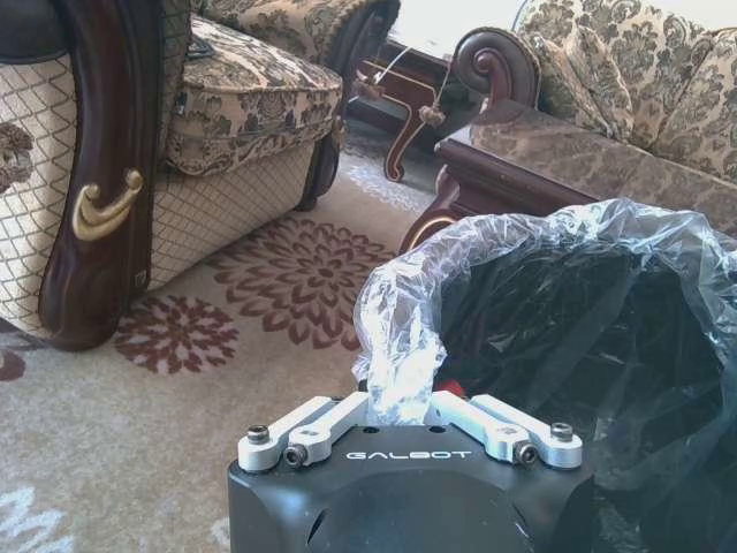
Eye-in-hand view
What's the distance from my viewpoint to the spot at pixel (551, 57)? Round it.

1.53 m.

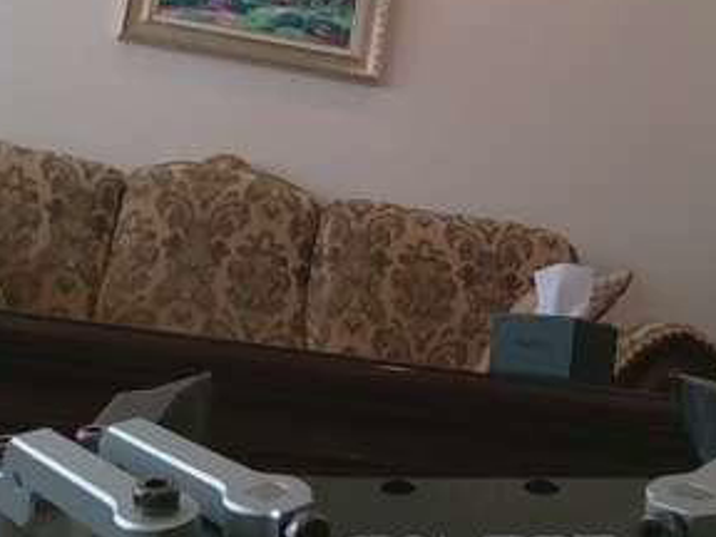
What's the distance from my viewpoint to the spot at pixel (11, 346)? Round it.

0.76 m.

